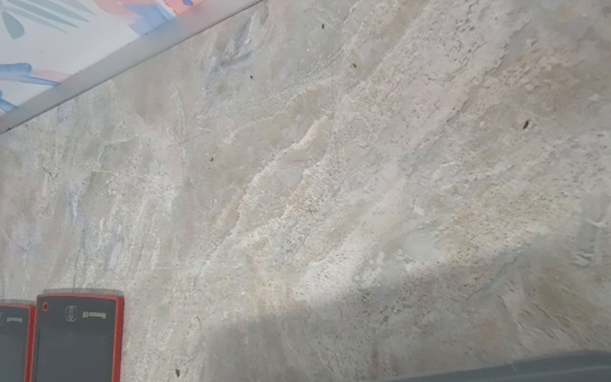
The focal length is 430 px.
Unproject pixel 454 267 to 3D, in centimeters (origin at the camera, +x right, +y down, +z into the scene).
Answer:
(6.7, 3.2, 18.5)

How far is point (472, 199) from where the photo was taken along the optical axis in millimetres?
185

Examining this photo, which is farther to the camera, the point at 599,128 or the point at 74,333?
the point at 74,333

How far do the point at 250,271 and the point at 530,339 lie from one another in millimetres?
171

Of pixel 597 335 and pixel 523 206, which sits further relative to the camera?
pixel 523 206

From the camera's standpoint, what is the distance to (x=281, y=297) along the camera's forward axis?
25.4cm

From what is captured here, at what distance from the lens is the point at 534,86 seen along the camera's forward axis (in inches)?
6.84

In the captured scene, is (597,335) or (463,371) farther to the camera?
(463,371)

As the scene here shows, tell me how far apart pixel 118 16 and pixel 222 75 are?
0.460 ft

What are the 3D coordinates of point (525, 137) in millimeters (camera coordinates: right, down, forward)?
(94, -22, 173)

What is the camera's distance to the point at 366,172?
0.227 m

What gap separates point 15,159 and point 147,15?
0.282m

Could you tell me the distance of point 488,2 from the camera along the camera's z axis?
19.6 centimetres

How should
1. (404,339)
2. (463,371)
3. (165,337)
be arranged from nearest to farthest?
1. (463,371)
2. (404,339)
3. (165,337)

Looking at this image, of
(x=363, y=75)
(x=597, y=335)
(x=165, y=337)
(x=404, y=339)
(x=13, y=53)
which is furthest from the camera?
(x=13, y=53)

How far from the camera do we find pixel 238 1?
0.331m

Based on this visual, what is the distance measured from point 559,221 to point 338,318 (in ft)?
0.389

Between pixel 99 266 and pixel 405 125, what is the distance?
0.999 feet

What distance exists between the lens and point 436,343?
0.185m

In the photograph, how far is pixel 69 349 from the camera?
0.407 m

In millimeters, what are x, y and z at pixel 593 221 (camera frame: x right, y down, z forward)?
(111, 10, 149)

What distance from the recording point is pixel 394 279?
0.205 metres

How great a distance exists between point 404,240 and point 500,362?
0.224 feet
